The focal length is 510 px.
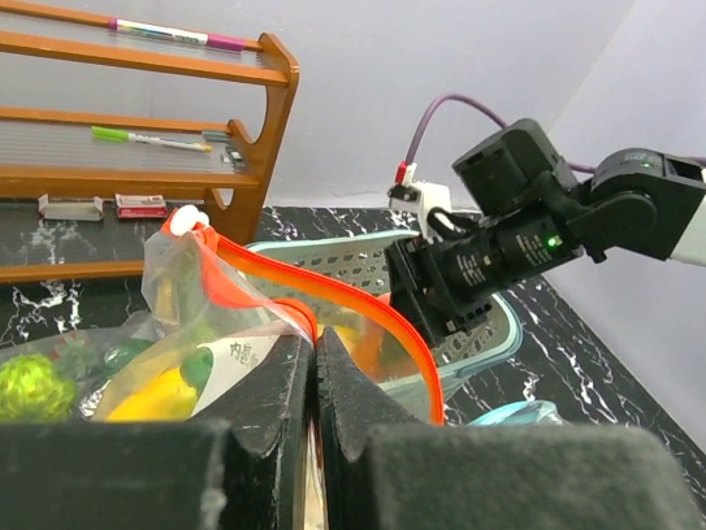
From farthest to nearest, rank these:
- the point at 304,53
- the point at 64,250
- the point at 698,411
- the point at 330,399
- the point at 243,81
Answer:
the point at 698,411
the point at 304,53
the point at 64,250
the point at 243,81
the point at 330,399

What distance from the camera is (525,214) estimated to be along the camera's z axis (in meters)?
0.410

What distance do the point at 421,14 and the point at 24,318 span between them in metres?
0.695

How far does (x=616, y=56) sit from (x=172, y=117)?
787mm

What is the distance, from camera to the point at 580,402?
763 mm

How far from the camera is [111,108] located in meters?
0.691

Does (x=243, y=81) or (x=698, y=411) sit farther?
(x=698, y=411)

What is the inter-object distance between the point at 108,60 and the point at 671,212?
465 mm

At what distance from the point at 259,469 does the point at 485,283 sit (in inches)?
16.42

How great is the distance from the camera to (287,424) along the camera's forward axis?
0.078m

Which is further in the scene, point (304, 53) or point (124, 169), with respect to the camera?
point (304, 53)

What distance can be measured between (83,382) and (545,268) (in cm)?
40.6

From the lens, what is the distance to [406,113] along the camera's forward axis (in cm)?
90.3

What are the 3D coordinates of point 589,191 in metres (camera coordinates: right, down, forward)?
(0.170, -0.053, 0.378)

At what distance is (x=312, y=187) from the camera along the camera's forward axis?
3.022 ft

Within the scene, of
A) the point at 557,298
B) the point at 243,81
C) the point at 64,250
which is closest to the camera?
the point at 243,81

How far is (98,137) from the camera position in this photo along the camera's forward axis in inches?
23.05

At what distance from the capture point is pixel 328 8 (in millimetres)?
727

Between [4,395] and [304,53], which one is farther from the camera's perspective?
[304,53]

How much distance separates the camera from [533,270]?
1.388 feet

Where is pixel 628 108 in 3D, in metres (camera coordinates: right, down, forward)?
(0.487, -0.277, 0.930)

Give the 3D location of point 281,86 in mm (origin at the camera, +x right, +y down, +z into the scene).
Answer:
(-76, -191, 542)

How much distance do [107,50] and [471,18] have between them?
59.9 cm
